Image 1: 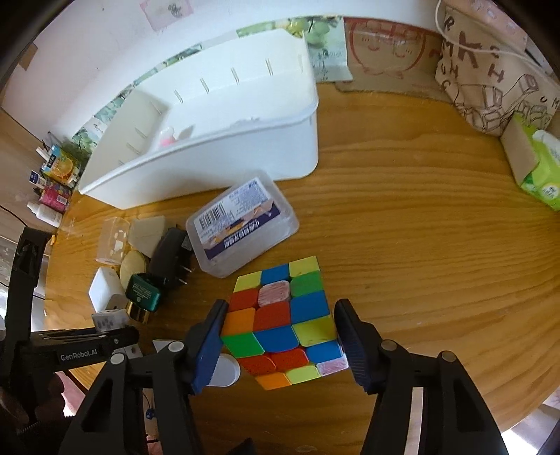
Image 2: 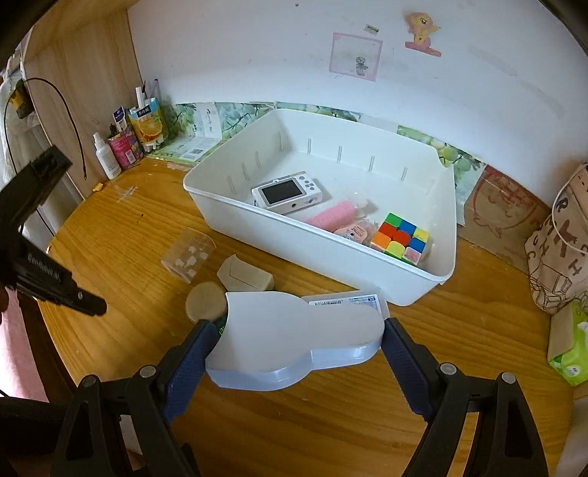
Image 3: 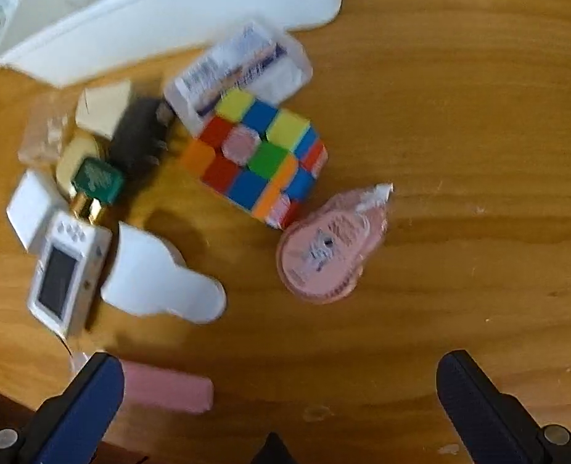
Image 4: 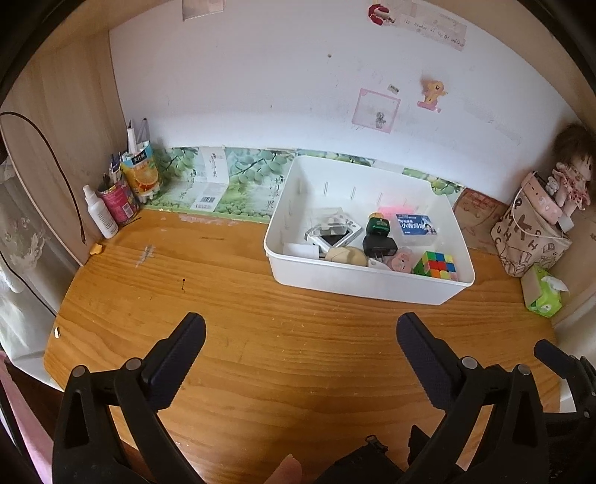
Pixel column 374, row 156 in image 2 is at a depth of 36 centimeters.
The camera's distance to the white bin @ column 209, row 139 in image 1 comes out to 13 centimeters.
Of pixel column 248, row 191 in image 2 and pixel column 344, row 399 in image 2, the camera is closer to pixel column 344, row 399 in image 2.
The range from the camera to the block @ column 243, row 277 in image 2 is 24 centimeters.
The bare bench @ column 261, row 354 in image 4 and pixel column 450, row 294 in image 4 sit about 28 centimeters from each other.
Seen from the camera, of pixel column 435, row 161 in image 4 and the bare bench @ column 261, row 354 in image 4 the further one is pixel column 435, row 161 in image 4.
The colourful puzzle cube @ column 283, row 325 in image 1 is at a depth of 9 centimeters.
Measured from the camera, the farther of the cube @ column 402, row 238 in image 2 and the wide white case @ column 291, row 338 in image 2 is the cube.
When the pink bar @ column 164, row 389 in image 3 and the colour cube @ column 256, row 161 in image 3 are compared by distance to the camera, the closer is the colour cube.
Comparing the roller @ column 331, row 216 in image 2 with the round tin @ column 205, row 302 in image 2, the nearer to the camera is the round tin.
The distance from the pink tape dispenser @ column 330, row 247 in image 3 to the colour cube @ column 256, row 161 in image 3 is 6 centimeters.
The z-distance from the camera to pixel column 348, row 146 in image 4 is 38 centimeters.
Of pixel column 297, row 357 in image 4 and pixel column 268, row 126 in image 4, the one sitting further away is pixel column 268, row 126 in image 4.
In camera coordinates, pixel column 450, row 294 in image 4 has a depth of 28 centimeters.
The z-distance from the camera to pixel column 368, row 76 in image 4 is 27 centimeters.
